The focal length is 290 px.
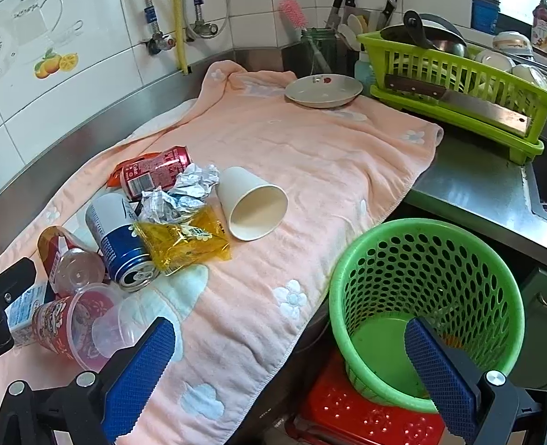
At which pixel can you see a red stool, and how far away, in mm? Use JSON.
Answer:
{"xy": [367, 424], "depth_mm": 387}

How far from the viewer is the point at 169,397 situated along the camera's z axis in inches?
8.38

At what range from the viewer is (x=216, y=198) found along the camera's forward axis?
0.344 metres

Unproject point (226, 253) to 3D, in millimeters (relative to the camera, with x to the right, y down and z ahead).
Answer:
(-55, 36, 329)

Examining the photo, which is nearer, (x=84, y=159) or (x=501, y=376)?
(x=501, y=376)

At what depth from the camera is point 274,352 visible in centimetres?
26.2

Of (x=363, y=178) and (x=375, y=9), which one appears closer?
(x=363, y=178)

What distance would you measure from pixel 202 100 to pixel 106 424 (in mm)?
692

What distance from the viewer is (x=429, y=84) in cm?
42.1

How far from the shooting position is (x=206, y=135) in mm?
551

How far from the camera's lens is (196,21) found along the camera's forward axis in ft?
1.860

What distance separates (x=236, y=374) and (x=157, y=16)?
2.346ft

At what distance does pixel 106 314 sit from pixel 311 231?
0.827ft

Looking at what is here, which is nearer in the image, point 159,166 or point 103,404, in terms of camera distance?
point 103,404

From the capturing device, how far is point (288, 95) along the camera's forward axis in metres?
0.609

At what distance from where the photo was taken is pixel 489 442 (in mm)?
35

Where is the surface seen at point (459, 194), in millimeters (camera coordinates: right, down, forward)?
(282, -46, 365)

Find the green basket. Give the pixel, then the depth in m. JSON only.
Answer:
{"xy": [427, 290], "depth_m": 0.443}

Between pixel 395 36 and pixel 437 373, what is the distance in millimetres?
592
